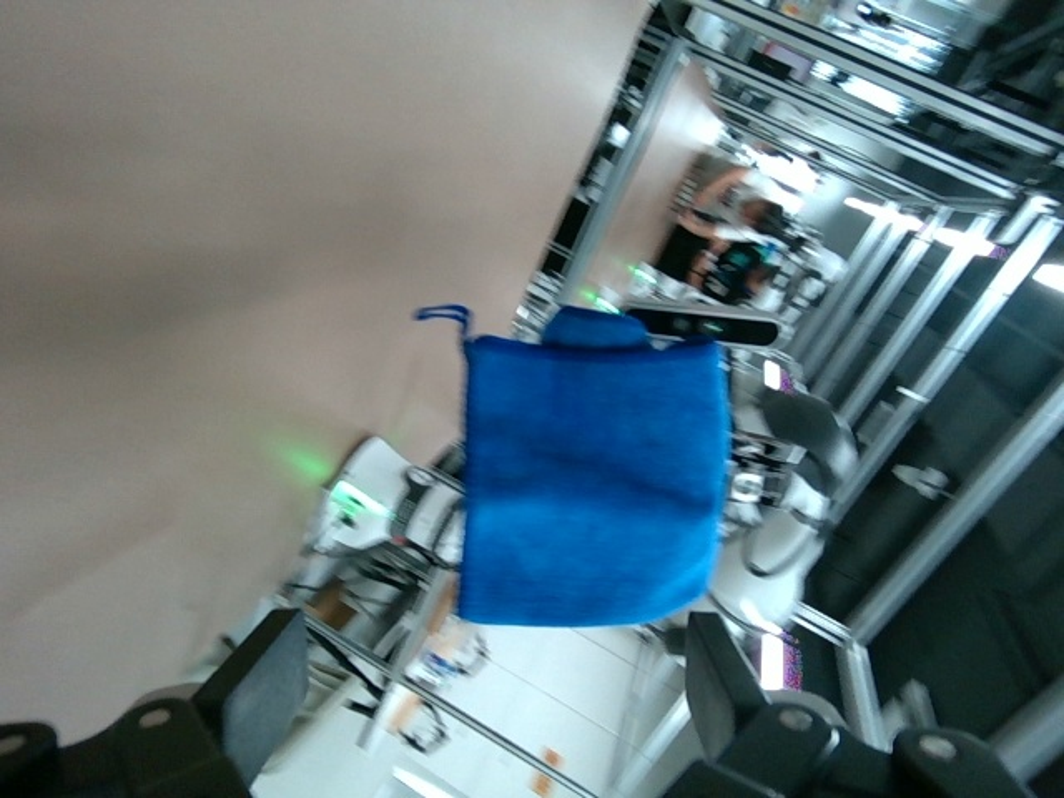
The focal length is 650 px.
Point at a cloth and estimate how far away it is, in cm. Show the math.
Position in the image: (596, 439)
Edges: (592, 625), (598, 312)
Size in the image = sqrt((598 - 592)**2 + (625 - 312)**2) = 313 px
True size ~ 16.2 cm
Distance from the camera = focal length * true size / size in the image = 650 * 16.2 / 313 = 33.6 cm
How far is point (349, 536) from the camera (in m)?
1.132
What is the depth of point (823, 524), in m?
0.664
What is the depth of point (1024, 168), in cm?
133.2
